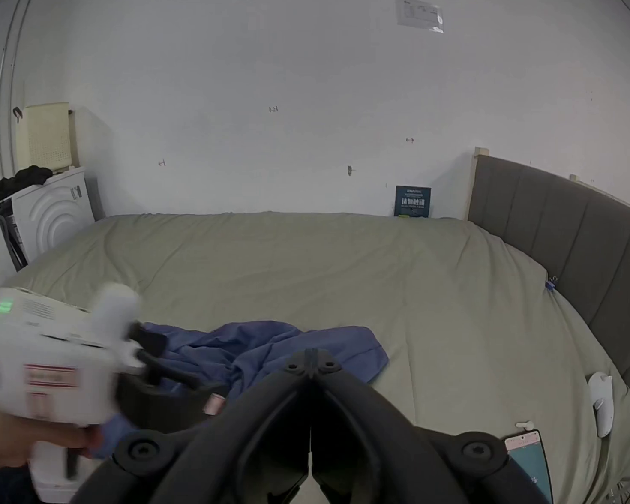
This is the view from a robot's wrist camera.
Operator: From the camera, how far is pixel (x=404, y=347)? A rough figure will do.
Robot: 39 cm from the camera.
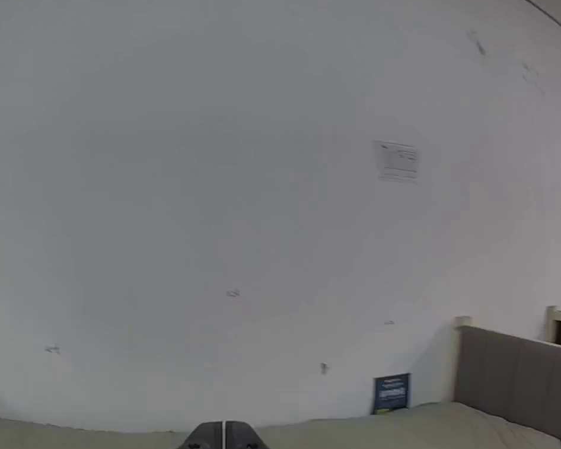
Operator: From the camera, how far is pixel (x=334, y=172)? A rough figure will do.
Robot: 128 cm from the camera.
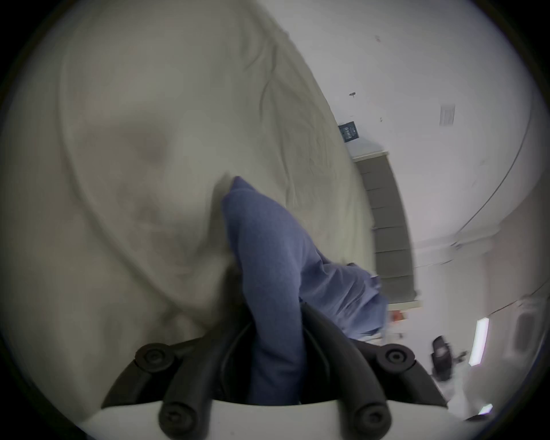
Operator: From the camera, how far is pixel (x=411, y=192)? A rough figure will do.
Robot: 137 cm from the camera.
